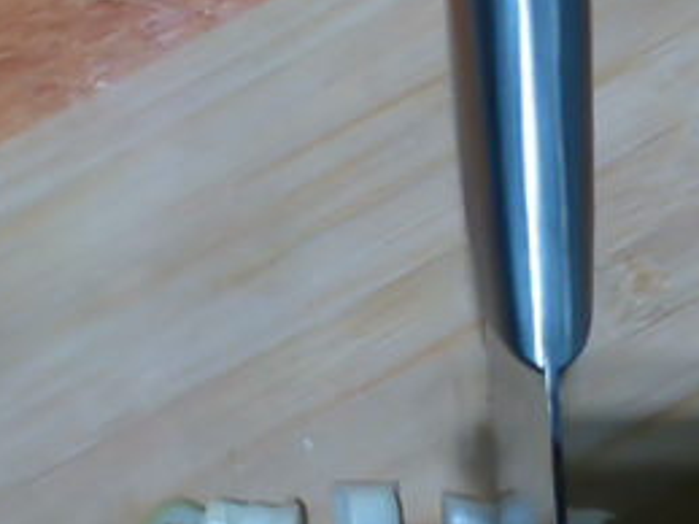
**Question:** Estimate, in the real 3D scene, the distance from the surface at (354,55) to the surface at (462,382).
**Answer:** 8.2 centimetres

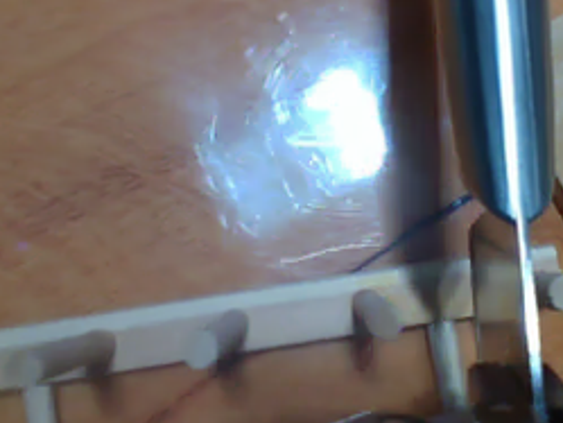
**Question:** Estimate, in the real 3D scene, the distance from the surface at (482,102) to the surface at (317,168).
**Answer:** 17.4 centimetres

